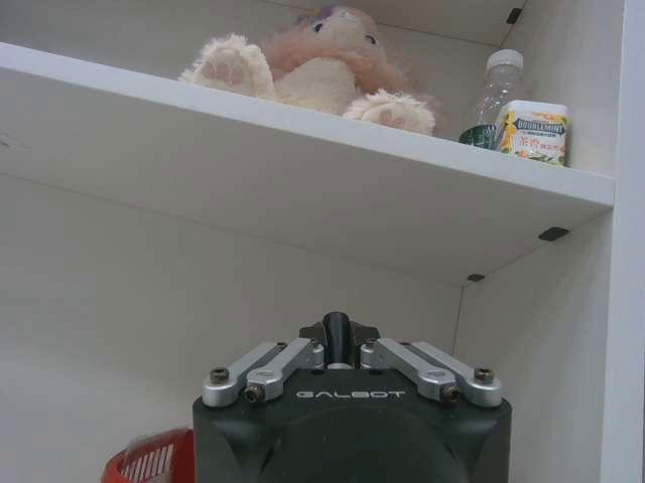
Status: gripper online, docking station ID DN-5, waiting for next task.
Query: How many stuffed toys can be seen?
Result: One stuffed toy
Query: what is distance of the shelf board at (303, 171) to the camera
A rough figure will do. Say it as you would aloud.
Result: twenty-seven centimetres
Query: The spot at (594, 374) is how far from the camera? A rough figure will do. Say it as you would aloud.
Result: twenty centimetres
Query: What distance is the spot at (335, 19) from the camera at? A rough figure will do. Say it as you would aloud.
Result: forty-one centimetres
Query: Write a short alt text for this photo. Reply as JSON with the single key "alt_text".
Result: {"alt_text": "A black robot gripper below a white shelf holding a plush toy, a clear bottle and a Doublemint container"}
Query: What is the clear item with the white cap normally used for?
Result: It is normally used for holding a drink.
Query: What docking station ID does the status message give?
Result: DN-5
